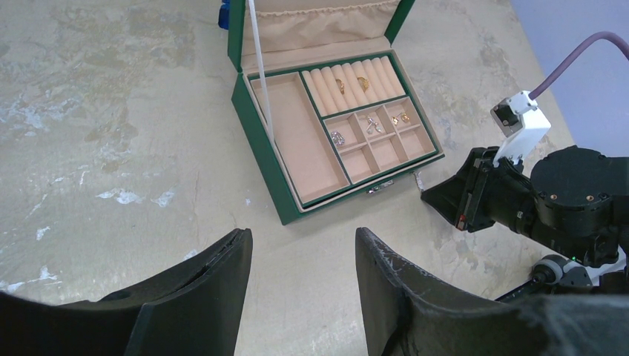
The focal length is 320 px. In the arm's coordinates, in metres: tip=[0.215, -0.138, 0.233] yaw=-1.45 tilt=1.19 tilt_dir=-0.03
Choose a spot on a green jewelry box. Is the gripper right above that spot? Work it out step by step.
Green jewelry box: pixel (341, 96)
Where the gripper would land: (236, 266)
Offset right in the image ≈ 0.101 m
Offset up in the image ≈ 0.200 m
Image right, in the arm's axes = (cos(yaw), sin(yaw)) = (cos(-1.45), sin(-1.45)) = (0.121, -0.993)
Image up, in the arm's axes = (-sin(yaw), cos(yaw)) = (0.993, 0.121)
Move = offset right * image right + offset up * image up = 0.101 * (0.121, -0.993) + 0.200 * (0.993, 0.121) = (0.211, -0.076) m
New position = tip + move = (0.215, -0.138) + (0.211, -0.076) = (0.426, -0.214) m
Distance to move = sqrt(0.211^2 + (-0.076)^2) = 0.224 m
Lined up (within 0.02 m)? 0.224 >= 0.02, so no
